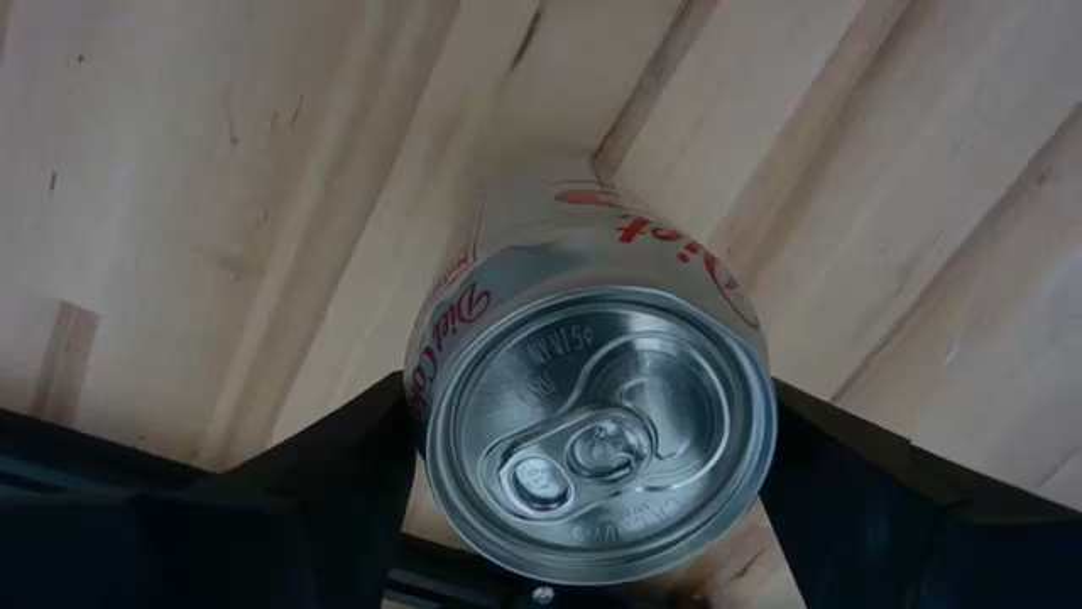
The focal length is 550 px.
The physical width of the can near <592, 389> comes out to 6.2 centimetres.
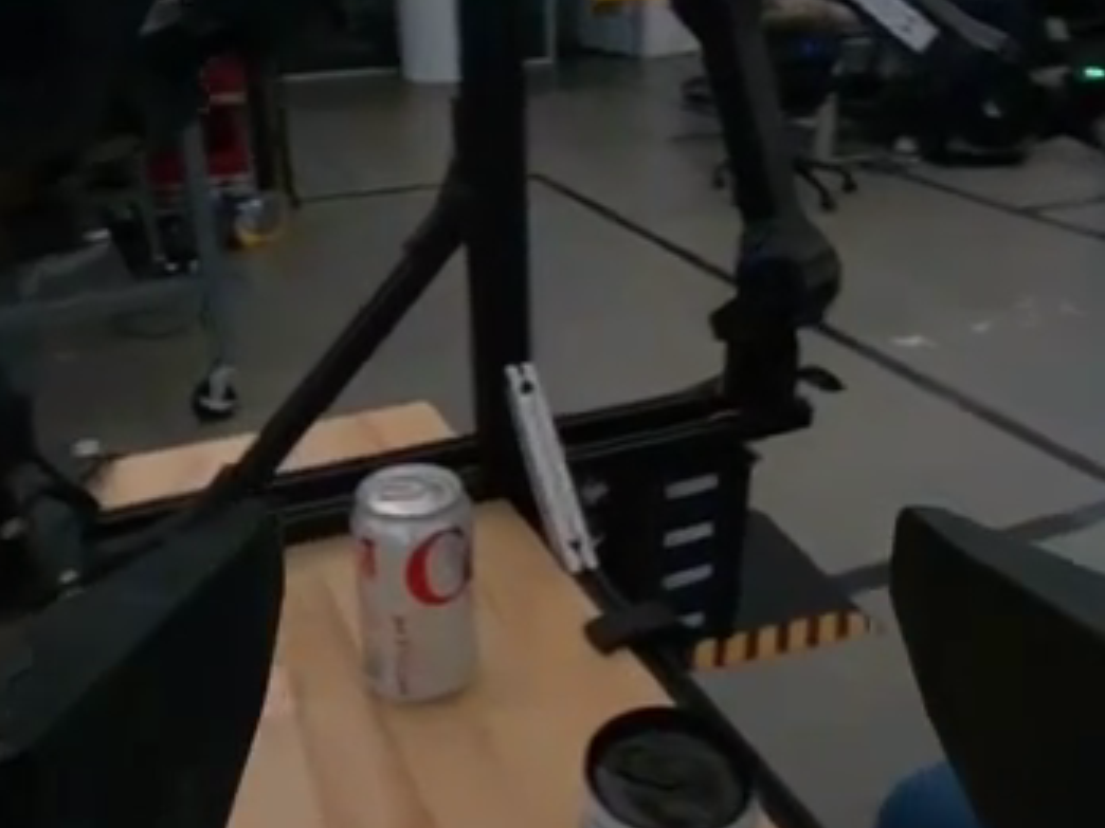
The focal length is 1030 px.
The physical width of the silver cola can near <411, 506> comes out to 5.9 centimetres.
